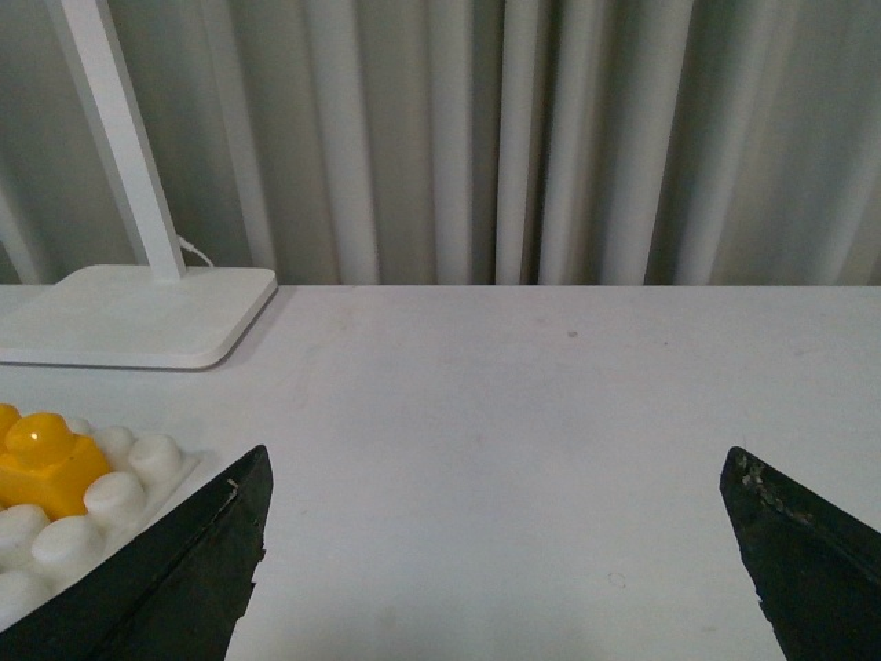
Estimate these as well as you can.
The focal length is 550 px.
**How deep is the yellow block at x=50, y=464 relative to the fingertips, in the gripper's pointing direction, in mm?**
Counting only the direction the gripper points, the yellow block at x=50, y=464 is ahead of the jaw tips by 133 mm.

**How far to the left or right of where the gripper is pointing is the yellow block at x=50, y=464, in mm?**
With respect to the gripper tips, the lateral displacement of the yellow block at x=50, y=464 is 210 mm to the left.

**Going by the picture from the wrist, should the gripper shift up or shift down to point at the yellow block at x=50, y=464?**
As shown by the wrist cam, the gripper reaches the yellow block at x=50, y=464 in aim by moving down.

